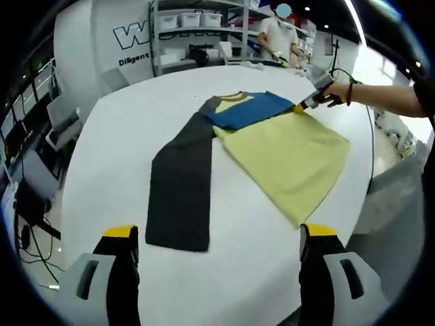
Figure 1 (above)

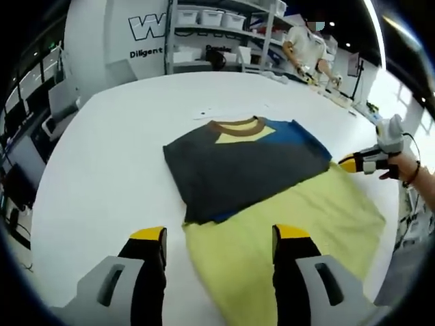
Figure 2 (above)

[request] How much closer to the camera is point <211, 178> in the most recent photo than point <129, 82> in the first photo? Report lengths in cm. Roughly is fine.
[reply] 160
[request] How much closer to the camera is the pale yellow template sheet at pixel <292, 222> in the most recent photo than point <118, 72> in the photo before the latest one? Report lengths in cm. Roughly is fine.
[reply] 112
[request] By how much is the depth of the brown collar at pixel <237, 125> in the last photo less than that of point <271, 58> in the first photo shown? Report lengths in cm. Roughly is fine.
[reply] 86
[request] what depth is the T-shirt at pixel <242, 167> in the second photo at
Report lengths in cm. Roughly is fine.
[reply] 22
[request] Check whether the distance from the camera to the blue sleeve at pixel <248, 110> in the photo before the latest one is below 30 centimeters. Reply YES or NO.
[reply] NO
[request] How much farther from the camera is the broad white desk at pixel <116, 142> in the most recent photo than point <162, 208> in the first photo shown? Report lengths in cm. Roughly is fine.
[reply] 6
